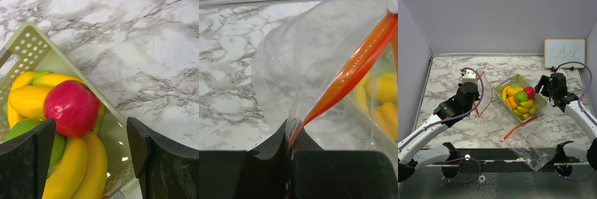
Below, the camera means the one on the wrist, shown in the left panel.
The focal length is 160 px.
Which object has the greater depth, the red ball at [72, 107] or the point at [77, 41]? point at [77, 41]
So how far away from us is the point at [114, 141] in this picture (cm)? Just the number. 29.0
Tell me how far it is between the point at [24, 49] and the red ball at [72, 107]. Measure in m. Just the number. 0.170
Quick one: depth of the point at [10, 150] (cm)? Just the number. 7.5
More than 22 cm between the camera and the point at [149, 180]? no
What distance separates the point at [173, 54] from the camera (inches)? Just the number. 10.7
